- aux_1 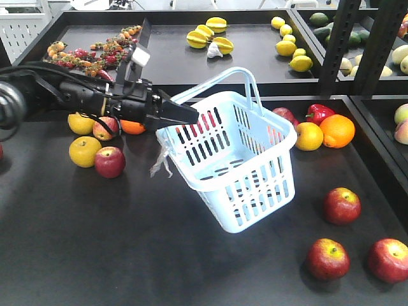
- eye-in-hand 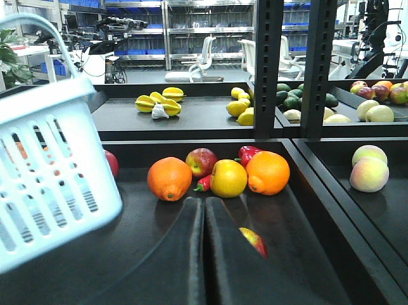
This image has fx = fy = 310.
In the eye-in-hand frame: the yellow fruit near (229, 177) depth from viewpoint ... 659 mm.
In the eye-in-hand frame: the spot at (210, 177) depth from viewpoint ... 730 mm.
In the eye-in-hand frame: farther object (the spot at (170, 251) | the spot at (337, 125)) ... The spot at (337, 125).
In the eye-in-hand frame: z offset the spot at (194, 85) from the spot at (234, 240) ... 1469 mm.
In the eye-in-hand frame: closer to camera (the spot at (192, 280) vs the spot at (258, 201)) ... The spot at (192, 280).
